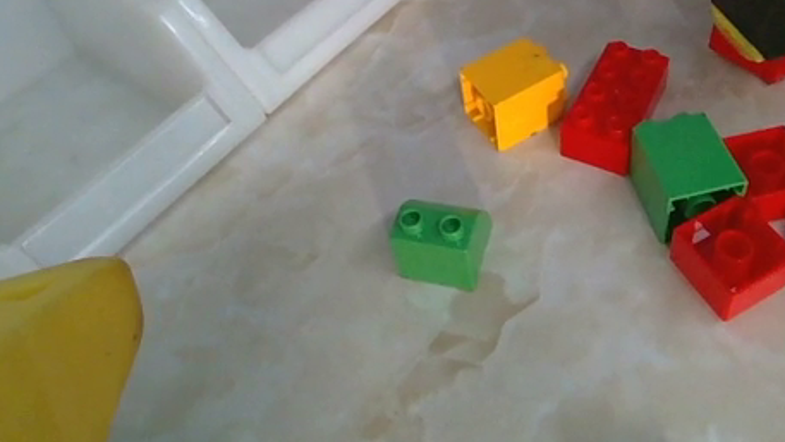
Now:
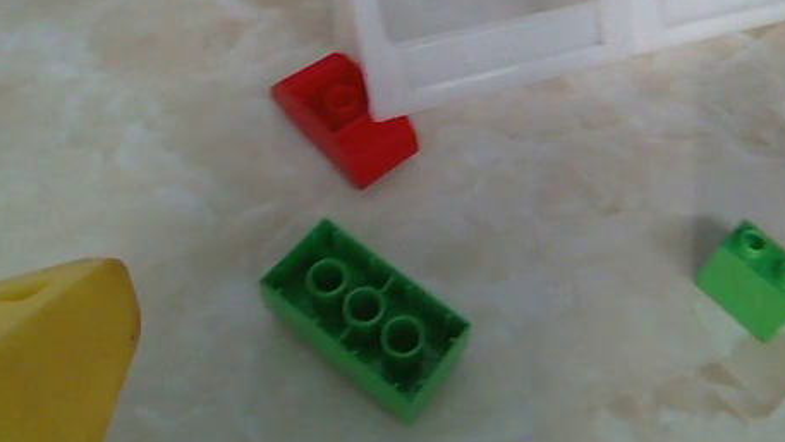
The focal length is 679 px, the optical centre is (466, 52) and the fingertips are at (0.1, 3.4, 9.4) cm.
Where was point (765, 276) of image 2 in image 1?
[431, 241]
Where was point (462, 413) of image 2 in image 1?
out of view
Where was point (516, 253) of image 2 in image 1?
[235, 356]
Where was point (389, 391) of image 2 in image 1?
out of view
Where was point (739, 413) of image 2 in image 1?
[472, 362]
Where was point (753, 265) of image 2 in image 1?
[421, 238]
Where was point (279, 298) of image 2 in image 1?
out of view
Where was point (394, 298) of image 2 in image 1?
out of view
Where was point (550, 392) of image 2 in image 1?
out of view
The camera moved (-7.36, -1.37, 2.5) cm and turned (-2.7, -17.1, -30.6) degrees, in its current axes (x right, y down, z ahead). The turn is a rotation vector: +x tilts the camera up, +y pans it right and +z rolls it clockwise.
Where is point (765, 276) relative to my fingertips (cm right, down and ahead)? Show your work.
Match in image 1: (431, 241)
Lens distortion: small
Corrected for the turn = (431, 241) rotated by (2.7, 17.1, 30.6) degrees = (542, 219)
Parallax in x = 542 - 765 = -223 px
Pixels from centre = 542 - 466 = 76 px
Depth = (focal length * move right - pixels from centre * move ahead) / parallax = (679 * (-7.36) - 76 * 2.5) / (-223) = (-4997.44 - 190) / (-223) = -5187.44 / (-223) = 23.3 cm
Right of the camera ≈ 10.4 cm
Down from the camera ≈ 7.8 cm
Offset = (right, down, depth) - fingertips = (10.4, 7.8, 23.3) - (0.1, 3.4, 9.4) = (10.3, 4.4, 13.9) cm
Is that point where the fingertips would close? no
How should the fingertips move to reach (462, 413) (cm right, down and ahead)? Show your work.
Match in image 1: out of view, so can't triangulate
Estimated depth ≈ 21.6 cm
Right of the camera = (x - centre x) * depth / focal length = (462 - 466) * 21.6 / 679 = -0.1 cm
Down from the camera = (y - centre y) * depth / focal length = (413 - 52) * 21.6 / 679 = 11.5 cm
Offset = (right, down, depth) - fingertips = (-0.1, 11.5, 21.6) - (0.1, 3.4, 9.4) = (-0.2, 8.1, 12.2) cm
Is that point where the fingertips would close? no
